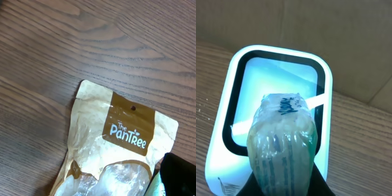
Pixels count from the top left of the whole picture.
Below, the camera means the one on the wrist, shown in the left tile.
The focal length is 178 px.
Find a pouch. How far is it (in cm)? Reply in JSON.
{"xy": [128, 130], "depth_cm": 21.8}
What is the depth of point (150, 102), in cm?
24.8
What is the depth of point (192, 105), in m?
0.254
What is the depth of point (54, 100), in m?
0.234
